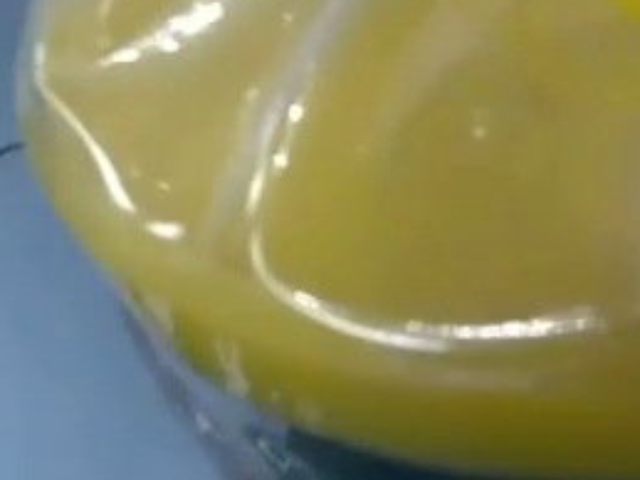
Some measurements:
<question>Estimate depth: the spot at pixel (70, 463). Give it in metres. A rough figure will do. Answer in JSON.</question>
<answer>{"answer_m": 1.38}</answer>
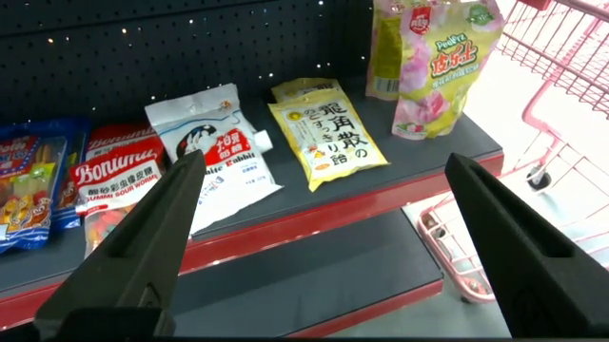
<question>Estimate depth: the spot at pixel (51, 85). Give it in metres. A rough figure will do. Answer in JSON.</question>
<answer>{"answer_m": 0.47}</answer>
